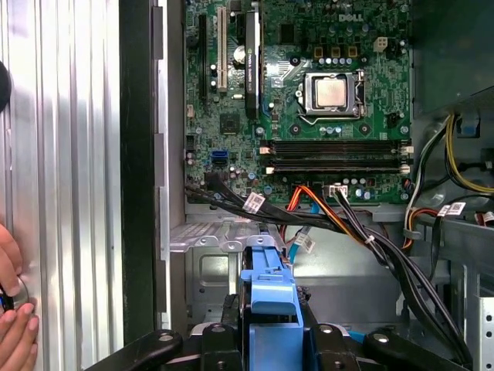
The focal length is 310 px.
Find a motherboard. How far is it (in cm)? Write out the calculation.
Pixel: (297, 84)
Edge pixels: (187, 102), (410, 102)
Span in pixels = 410 − 187 = 223 px
True span ≈ 24.3 cm
Distance from the camera = focal length × true span / span in pixels = 310 × 24.3 / 223 = 33.8 cm
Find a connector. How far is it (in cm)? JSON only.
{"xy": [381, 42], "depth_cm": 31.8}
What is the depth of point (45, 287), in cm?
35.9
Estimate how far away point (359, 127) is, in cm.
32.9
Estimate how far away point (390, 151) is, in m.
0.325
